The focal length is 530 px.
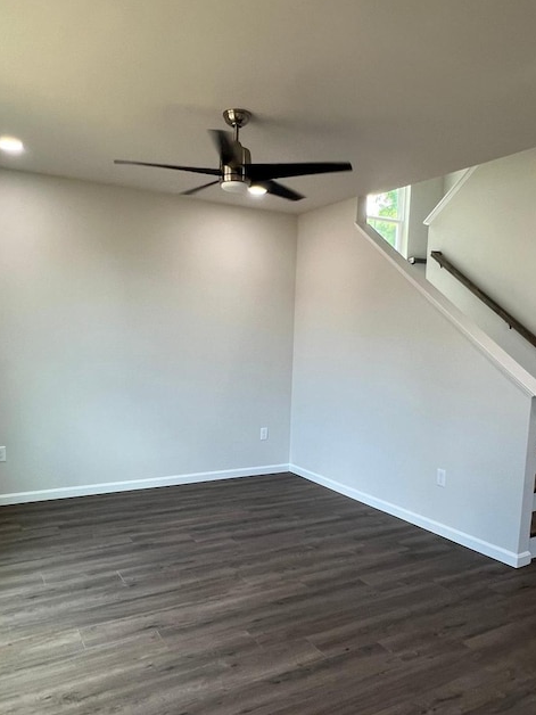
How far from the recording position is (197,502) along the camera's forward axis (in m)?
4.49

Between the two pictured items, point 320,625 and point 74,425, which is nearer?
point 320,625

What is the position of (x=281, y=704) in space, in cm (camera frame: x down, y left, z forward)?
(137, -5, 198)

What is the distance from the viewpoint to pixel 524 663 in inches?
90.2

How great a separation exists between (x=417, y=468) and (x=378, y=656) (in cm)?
196

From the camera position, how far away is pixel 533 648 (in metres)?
2.41

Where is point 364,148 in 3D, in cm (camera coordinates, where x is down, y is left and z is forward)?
(-131, -62, 347)

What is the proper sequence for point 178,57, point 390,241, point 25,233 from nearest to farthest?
point 178,57 → point 25,233 → point 390,241

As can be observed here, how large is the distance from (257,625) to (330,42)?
8.74 feet

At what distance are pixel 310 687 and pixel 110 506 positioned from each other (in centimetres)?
269

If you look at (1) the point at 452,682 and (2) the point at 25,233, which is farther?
(2) the point at 25,233

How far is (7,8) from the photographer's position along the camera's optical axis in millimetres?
2144

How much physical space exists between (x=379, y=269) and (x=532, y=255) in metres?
1.25

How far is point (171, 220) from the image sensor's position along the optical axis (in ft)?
16.1

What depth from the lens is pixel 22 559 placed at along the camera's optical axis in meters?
3.27

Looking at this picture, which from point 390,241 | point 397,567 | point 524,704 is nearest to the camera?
point 524,704

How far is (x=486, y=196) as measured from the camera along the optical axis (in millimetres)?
4895

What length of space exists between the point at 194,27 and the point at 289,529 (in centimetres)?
314

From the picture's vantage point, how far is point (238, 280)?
5.26 meters

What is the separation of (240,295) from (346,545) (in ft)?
8.76

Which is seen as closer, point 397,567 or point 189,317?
point 397,567

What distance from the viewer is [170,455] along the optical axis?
16.3 feet

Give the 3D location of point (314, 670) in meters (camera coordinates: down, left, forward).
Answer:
(1.37, -0.20, 2.21)
